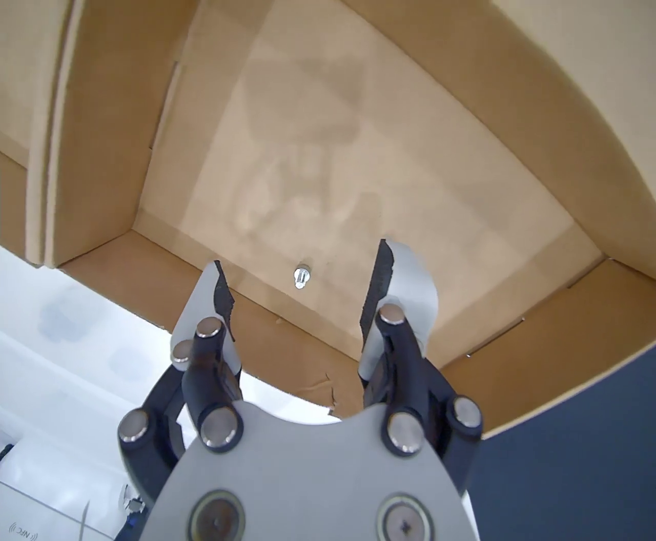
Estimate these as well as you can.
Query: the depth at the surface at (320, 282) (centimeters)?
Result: 20.0 cm.
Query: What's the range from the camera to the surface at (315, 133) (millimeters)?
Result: 148 mm.
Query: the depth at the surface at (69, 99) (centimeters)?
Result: 9.8 cm.
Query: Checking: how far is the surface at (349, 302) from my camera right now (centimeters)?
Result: 20.6 cm.
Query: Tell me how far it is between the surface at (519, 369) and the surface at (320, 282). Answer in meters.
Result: 0.164 m.
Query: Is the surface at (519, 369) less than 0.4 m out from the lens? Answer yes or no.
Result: Yes.
